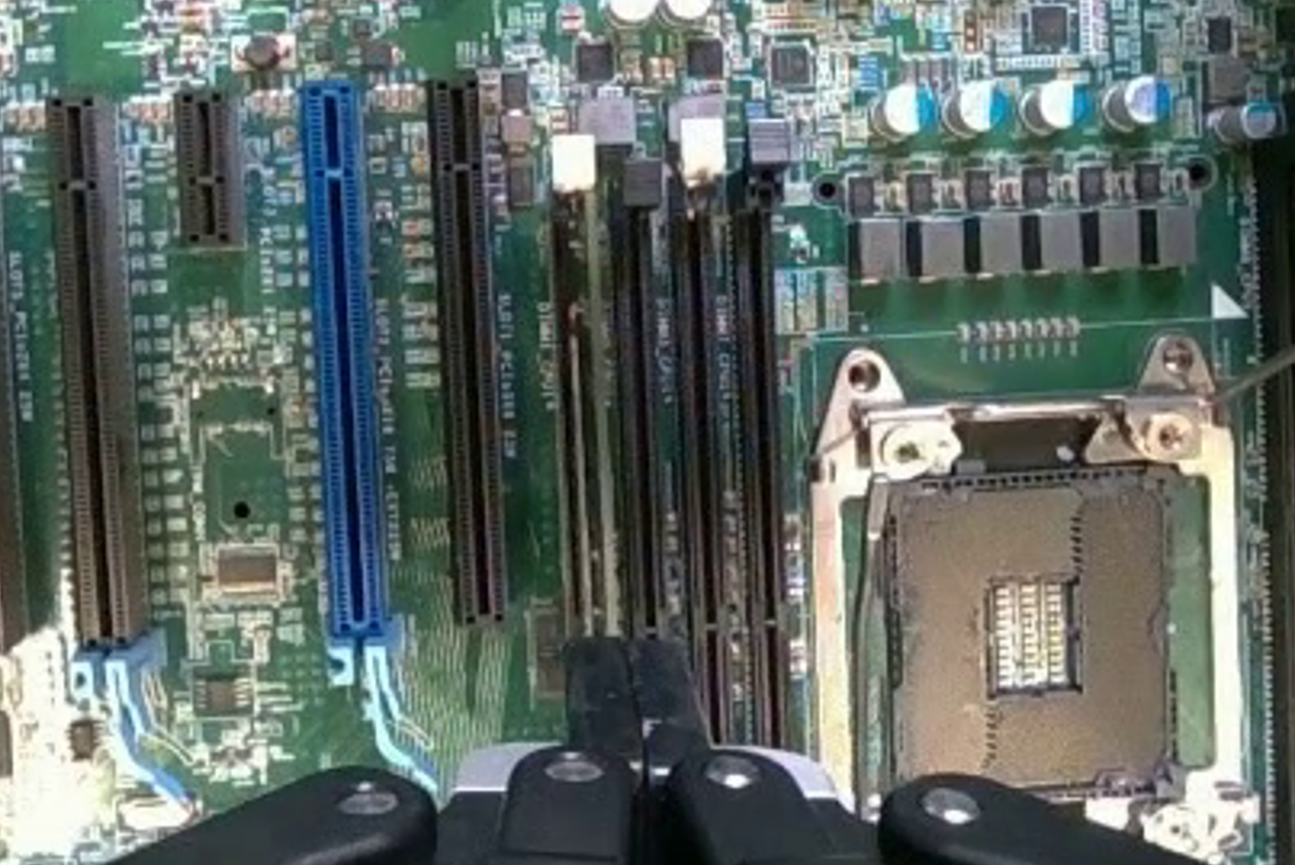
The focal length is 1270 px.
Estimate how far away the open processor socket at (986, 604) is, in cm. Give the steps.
True size ≈ 7.7 cm
Edge pixels: (815, 612), (1238, 594)
Apparent size = sqrt((1238 - 815)^2 + (612 - 594)^2) = 423 px
Depth = focal length * true size / apparent size = 1270 * 7.7 / 423 = 23.1 cm
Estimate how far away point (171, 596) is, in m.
0.216
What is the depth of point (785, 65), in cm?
21.7
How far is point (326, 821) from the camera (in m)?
0.100
